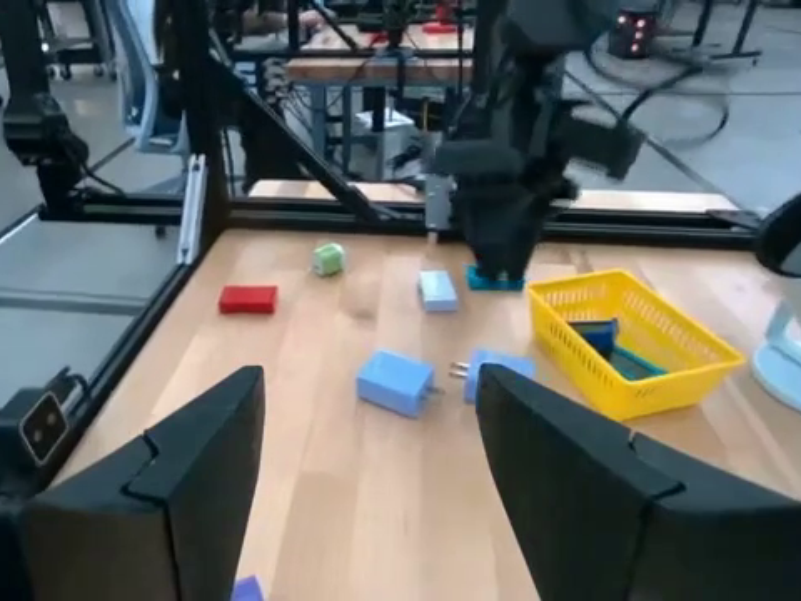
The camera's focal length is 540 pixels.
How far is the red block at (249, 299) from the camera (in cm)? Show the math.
True span: about 6.3 cm
Edges: (219, 299), (276, 299)
Apparent span = 276 - 219 = 57 px
Depth = focal length * true span / apparent span = 540 * 6.3 / 57 = 59.7 cm
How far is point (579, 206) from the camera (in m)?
0.801
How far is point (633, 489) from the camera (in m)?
0.061
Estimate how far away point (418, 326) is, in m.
0.574
